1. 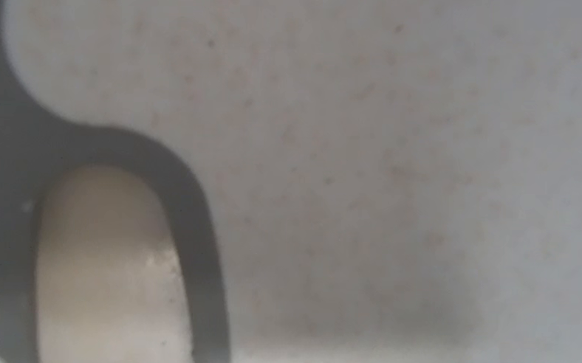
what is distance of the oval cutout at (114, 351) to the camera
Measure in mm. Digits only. 81
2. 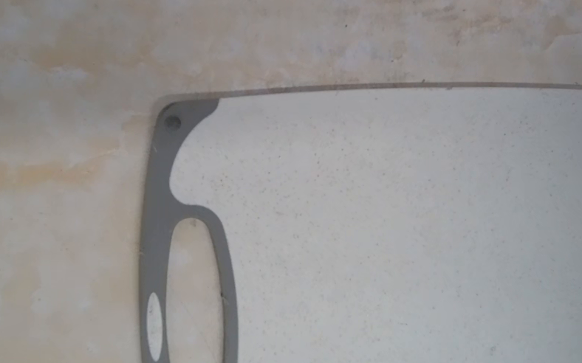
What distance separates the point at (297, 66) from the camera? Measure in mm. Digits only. 249
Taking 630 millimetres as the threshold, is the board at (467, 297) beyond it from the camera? no
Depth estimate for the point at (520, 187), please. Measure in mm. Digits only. 287
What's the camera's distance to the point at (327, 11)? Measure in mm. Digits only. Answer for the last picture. 255
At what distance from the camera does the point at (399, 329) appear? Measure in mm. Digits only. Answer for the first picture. 89
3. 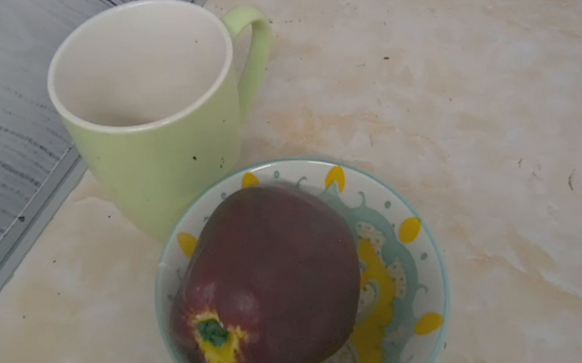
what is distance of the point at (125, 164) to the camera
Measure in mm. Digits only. 198
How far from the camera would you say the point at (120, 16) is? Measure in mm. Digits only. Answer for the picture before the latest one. 222
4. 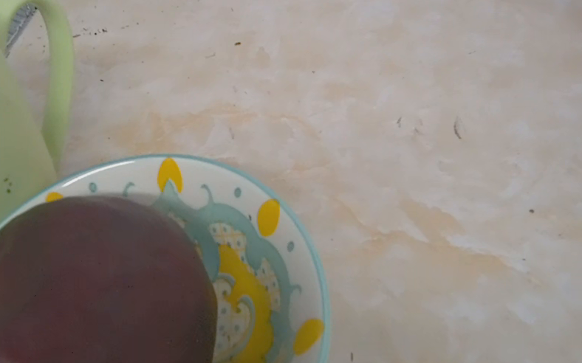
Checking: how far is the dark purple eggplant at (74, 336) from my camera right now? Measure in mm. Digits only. 104
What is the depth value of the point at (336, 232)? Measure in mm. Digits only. 211
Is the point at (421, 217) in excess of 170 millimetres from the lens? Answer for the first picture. no
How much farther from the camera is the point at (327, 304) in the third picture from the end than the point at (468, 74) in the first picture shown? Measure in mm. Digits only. 181
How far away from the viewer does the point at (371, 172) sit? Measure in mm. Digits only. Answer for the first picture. 73
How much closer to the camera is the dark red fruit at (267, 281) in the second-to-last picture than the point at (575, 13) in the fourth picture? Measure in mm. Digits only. 128
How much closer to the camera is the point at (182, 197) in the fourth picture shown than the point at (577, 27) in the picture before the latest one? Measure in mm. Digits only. 212
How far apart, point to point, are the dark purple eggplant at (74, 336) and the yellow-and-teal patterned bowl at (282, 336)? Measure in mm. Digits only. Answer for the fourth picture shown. 69
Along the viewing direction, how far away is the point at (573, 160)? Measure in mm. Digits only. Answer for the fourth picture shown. 235
